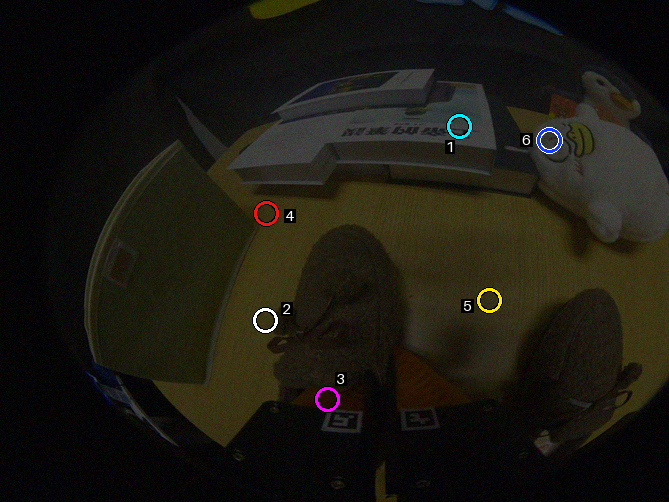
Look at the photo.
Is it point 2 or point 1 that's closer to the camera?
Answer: point 1
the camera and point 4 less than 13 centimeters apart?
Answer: no
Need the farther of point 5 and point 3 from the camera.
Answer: point 5
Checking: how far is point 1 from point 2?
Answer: 29.2 centimeters
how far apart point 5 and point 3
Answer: 14.8 centimeters
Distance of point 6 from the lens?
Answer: 11.4 centimeters
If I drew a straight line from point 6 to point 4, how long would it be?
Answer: 35.0 centimeters
